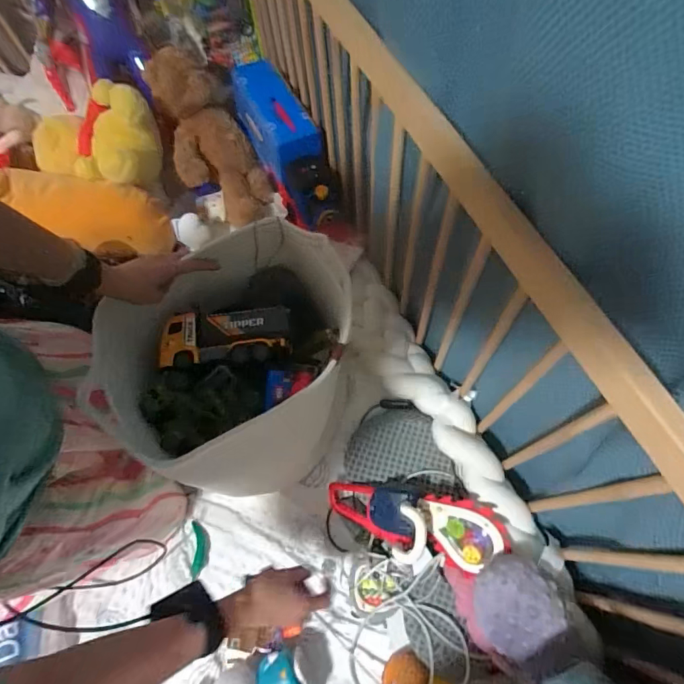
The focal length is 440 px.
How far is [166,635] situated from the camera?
0.447 metres

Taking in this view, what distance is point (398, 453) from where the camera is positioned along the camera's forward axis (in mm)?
754

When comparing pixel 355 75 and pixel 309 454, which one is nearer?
pixel 355 75

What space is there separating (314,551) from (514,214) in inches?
24.30

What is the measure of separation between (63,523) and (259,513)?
316 mm

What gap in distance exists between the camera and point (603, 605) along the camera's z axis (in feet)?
1.826

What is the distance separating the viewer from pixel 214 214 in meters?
0.992

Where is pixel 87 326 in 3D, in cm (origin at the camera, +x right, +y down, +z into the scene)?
(-41.4, -2.5, 70.9)

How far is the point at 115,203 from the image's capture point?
82.4cm

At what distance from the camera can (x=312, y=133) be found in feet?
2.809

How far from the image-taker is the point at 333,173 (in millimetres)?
844

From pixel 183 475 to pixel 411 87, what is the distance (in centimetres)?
54.5

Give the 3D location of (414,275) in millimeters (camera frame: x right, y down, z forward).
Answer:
(133, -122, 797)

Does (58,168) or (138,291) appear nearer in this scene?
(138,291)

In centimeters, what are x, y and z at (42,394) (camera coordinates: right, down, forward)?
(-37.6, 6.5, 54.8)

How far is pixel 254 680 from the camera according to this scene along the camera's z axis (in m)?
0.620

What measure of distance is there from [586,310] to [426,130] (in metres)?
0.272

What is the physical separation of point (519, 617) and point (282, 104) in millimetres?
948

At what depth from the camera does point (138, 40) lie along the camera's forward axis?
93.3cm

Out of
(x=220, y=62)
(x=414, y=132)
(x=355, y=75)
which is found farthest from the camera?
(x=220, y=62)

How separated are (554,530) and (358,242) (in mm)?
618

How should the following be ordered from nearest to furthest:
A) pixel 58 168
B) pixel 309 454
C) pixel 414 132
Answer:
pixel 414 132 → pixel 309 454 → pixel 58 168

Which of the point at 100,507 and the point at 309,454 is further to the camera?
the point at 309,454
